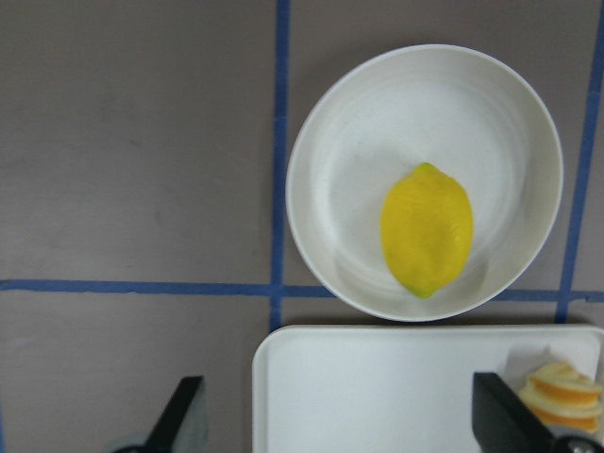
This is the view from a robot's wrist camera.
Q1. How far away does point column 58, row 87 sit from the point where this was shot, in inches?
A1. 12.5 inches

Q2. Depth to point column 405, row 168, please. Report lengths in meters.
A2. 0.334 meters

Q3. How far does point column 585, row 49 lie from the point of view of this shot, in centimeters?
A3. 32.1 centimeters

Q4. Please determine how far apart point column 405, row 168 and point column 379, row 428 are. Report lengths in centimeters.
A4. 22.7 centimeters

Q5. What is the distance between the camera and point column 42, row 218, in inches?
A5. 13.3 inches

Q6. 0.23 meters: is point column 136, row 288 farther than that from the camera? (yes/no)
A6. Yes

